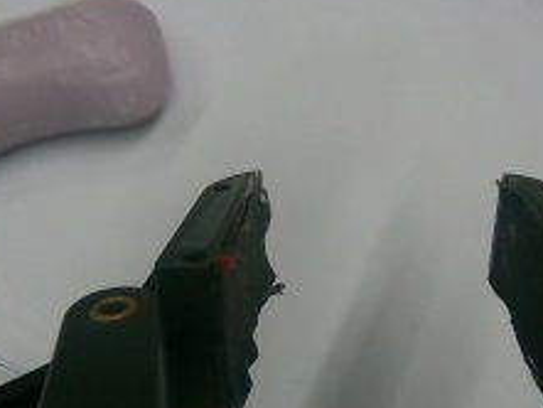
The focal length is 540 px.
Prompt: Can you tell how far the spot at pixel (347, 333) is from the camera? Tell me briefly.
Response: The depth is 154 mm.

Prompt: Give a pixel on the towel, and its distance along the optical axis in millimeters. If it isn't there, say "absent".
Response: absent

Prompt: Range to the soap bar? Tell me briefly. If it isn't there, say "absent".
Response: Roughly 173 mm.

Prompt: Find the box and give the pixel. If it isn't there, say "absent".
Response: absent

